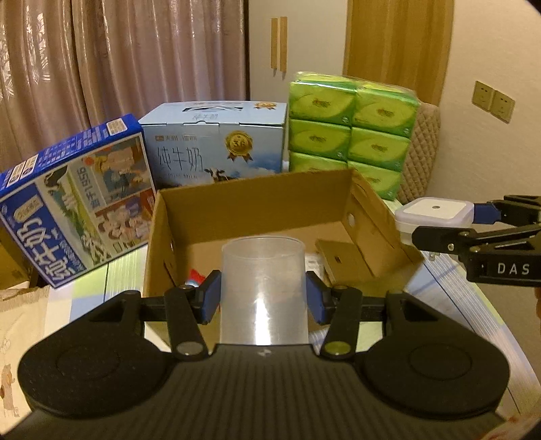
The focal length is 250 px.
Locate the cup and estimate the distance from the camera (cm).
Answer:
(264, 291), 12.6 cm

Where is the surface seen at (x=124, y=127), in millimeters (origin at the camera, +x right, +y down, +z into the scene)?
(-207, -129, 318)

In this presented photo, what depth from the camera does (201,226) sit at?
1.385ft

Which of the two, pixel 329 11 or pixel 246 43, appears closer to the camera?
pixel 329 11

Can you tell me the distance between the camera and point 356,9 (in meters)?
0.430

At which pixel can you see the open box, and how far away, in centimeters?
[257, 203], 41.3 centimeters

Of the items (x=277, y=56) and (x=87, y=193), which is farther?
(x=277, y=56)

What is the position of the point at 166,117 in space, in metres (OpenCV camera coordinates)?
(-0.175, -0.173, 0.403)

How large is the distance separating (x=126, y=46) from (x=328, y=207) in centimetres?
121.3

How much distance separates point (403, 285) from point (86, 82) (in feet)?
4.451

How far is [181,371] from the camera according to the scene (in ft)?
0.165

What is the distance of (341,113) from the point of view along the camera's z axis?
0.446 m

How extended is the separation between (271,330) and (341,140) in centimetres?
44.8

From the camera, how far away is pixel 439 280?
1.237 feet

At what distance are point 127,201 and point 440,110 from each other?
40.61 inches

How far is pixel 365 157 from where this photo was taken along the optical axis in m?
0.493

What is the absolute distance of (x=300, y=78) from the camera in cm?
44.1

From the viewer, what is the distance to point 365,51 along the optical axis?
0.514 metres

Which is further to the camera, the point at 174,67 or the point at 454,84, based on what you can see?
the point at 174,67
